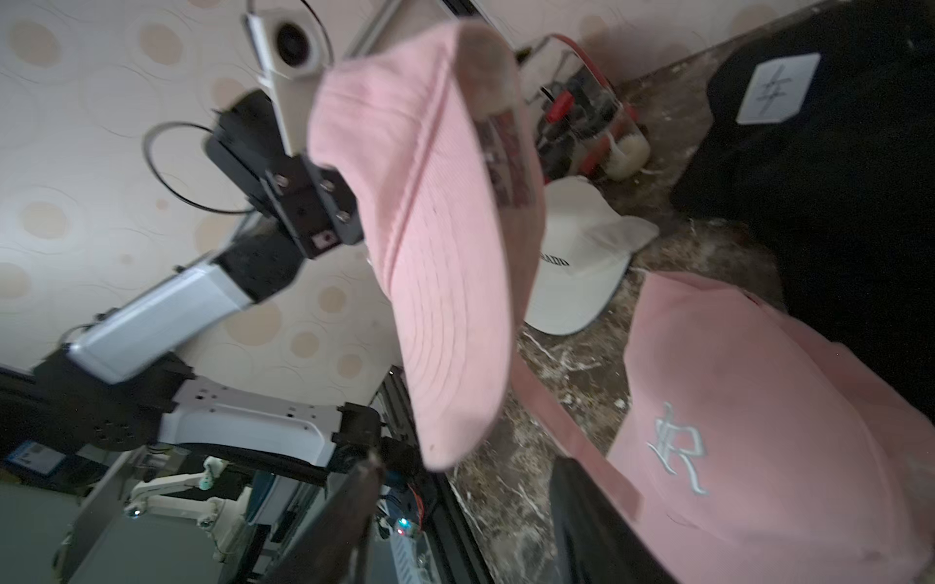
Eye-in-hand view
Query: Which side of the image, right or left, is nearer to the white LA logo at pixel x=667, y=430?
Result: Right
Query: Discarding the one that sits higher in the picture, which of the white LA logo at pixel x=667, y=430 or the off-white cap at pixel x=592, y=242 is kept?
Result: The white LA logo
